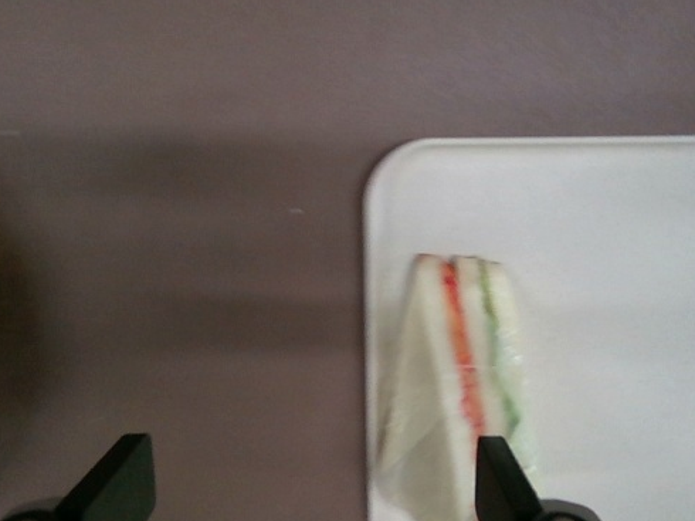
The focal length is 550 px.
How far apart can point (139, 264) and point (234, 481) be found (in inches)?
5.82

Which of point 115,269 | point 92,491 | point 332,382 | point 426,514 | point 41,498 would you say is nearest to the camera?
point 92,491

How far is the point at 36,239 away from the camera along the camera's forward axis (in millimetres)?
299

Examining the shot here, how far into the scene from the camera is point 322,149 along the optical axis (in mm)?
286

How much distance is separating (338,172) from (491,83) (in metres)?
0.090

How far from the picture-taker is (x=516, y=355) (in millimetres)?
311

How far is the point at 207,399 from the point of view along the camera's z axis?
0.326 meters

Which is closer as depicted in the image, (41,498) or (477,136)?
(477,136)

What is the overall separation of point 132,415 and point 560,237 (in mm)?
268

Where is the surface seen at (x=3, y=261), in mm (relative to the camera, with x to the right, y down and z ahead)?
(-187, 1, 302)

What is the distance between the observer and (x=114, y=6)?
0.268 m

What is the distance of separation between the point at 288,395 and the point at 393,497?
0.298ft

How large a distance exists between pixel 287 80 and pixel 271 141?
3.1 cm

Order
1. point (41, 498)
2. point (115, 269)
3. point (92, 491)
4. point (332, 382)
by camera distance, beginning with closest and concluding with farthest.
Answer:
point (92, 491) → point (115, 269) → point (332, 382) → point (41, 498)

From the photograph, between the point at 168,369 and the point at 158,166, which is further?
the point at 168,369

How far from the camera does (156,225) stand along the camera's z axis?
0.297 meters

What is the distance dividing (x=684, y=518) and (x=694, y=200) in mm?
211

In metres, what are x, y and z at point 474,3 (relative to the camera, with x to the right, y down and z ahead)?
(0.062, -0.125, 0.267)

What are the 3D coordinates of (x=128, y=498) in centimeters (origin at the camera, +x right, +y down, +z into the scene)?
(-5.3, 5.8, 13.3)

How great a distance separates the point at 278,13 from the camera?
0.879ft

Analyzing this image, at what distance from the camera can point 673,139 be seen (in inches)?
11.05

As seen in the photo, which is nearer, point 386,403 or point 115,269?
point 115,269

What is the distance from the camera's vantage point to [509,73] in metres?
0.275
